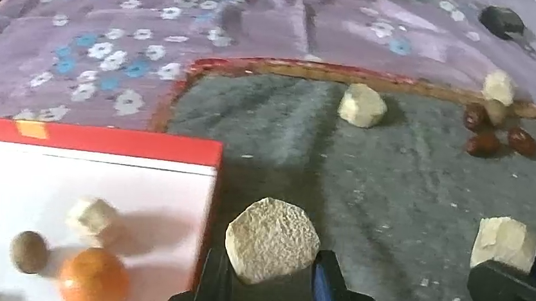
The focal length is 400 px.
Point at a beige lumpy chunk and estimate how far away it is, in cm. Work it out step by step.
Location: (272, 239)
Endpoints: (226, 251), (314, 227)
Size in pixels = √((314 − 226)² + (251 − 227)²) = 91 px
Physical size ≈ 2.7 cm
Depth = focal length × physical size / size in pixels = 400 × 2.7 / 91 = 11.9 cm
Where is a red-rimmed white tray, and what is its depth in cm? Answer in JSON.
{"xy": [171, 150], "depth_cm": 22.8}
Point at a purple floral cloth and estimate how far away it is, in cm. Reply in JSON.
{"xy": [120, 32], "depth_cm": 35.4}
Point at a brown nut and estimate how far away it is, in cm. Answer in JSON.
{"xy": [28, 251], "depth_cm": 17.1}
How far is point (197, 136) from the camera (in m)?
0.264
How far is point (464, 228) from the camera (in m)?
0.233
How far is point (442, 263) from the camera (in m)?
0.216
